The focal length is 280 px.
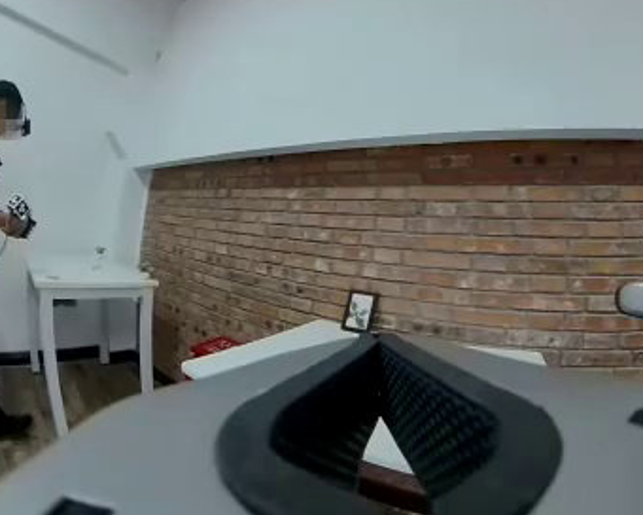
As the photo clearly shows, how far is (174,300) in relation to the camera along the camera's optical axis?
1745 millimetres

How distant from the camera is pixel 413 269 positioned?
0.964m

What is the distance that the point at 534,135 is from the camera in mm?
643

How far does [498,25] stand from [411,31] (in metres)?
0.321

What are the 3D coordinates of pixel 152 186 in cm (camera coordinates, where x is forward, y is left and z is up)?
(198.5, 127.6, 47.1)

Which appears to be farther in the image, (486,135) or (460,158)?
(460,158)

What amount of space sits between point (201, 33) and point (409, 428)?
7.659 feet

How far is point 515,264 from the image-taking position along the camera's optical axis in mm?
780

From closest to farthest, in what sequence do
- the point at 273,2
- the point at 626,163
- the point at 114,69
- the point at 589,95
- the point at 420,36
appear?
the point at 589,95, the point at 626,163, the point at 420,36, the point at 273,2, the point at 114,69

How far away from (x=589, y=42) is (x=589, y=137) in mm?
322

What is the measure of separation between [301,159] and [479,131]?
2.528 feet

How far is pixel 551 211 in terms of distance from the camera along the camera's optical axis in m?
0.708

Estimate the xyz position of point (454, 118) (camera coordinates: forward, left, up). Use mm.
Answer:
(734, -405, 417)

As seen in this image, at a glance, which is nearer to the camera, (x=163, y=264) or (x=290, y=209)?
(x=290, y=209)

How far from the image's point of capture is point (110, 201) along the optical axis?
1.854m

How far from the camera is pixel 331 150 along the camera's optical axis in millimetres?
1141

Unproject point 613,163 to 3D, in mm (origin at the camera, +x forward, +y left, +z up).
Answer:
(579, -910, 243)

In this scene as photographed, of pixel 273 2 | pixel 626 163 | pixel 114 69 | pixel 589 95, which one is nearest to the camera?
pixel 589 95

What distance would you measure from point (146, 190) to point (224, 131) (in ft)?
3.643

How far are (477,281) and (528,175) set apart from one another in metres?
0.389

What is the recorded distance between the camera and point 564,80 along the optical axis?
1.767 feet

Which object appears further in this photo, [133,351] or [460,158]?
[133,351]

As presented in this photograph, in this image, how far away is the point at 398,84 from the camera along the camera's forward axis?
2.722 ft
